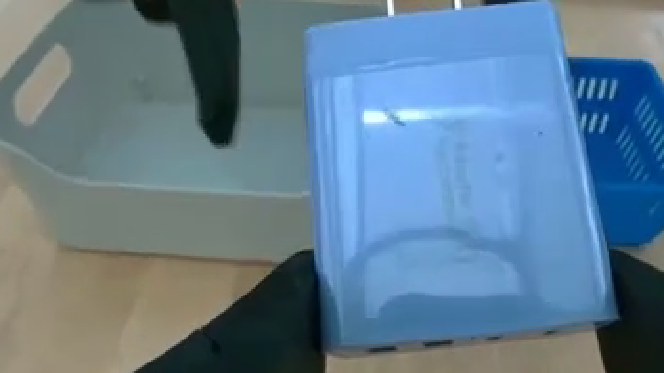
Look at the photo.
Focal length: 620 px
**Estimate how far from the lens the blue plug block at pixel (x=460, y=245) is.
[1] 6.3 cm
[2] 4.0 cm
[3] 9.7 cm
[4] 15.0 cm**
[3] 9.7 cm

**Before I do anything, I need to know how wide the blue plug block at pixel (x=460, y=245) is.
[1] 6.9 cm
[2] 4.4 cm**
[2] 4.4 cm

